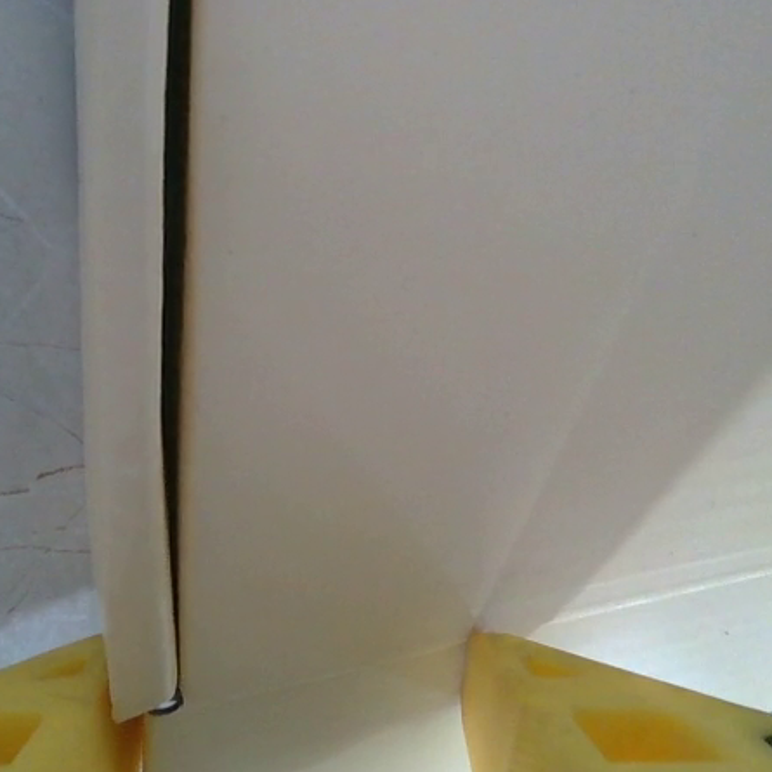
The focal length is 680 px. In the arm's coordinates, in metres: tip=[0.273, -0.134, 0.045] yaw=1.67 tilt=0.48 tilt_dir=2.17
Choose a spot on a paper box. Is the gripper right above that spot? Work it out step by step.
Paper box: at (446, 342)
Where the gripper would land: (304, 670)
Offset right in the picture ≈ 0.019 m
Offset up in the picture ≈ 0.044 m
Picture right, in the arm's axes = (cos(yaw), sin(yaw)) = (cos(1.67), sin(1.67)) = (-0.099, 0.995)
Picture up, in the arm's axes = (-sin(yaw), cos(yaw)) = (-0.995, -0.099)
Move = offset right × picture right + offset up × picture up = 0.019 × (-0.099, 0.995) + 0.044 × (-0.995, -0.099) = (-0.046, 0.015) m
Goal = tip + move = (0.273, -0.134) + (-0.046, 0.015) = (0.227, -0.119) m
Length of the move = √((-0.046)² + 0.015²) = 0.048 m
Lined up (within 0.02 m)? 0.048 ≥ 0.02, so no
